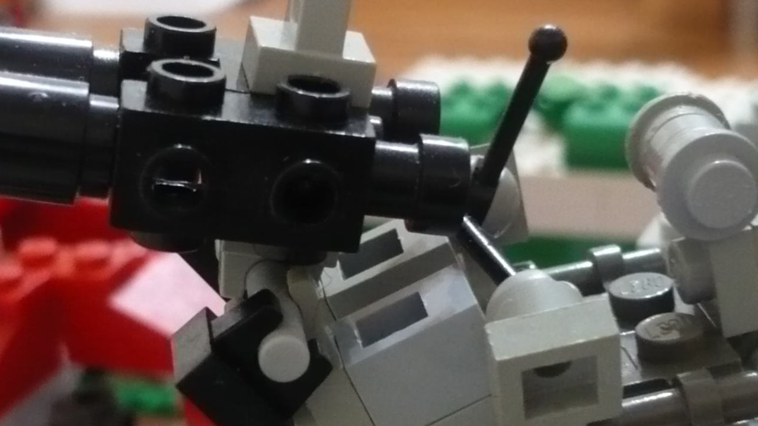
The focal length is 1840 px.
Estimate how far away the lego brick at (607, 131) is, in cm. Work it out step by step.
Edges: (568, 166), (657, 91)
Real size ≈ 2.4 cm
Apparent size = sqrt((657 - 568)^2 + (166 - 91)^2) = 116 px
Depth = focal length * real size / apparent size = 1840 * 2.4 / 116 = 38.1 cm
